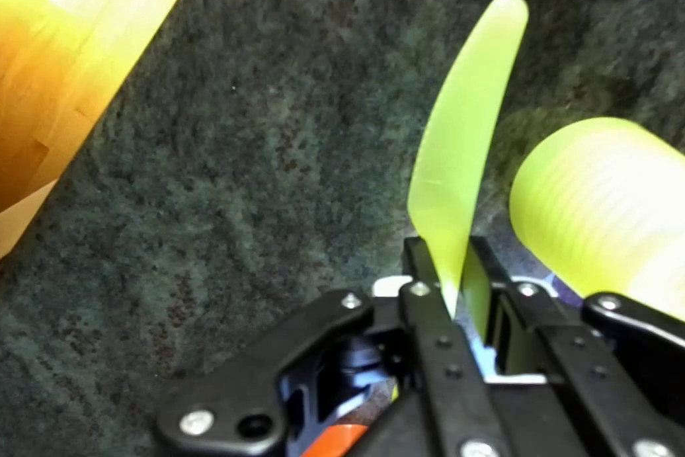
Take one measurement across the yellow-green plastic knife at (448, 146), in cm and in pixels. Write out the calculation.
Real span: about 2.1 cm
Edge pixels: (421, 139), (486, 156)
Span in pixels = sqrt((486 - 421)^2 + (156 - 139)^2) = 67 px
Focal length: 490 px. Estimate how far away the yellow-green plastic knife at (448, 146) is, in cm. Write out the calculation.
Distance = focal length * real span / span in pixels = 490 * 2.1 / 67 = 15.4 cm
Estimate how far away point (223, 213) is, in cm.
23.5
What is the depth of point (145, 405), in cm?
28.4
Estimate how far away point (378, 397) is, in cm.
28.7
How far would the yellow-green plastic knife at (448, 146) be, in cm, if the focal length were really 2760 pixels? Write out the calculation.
Distance = focal length * real span / span in pixels = 2760 * 2.1 / 67 = 86.5 cm
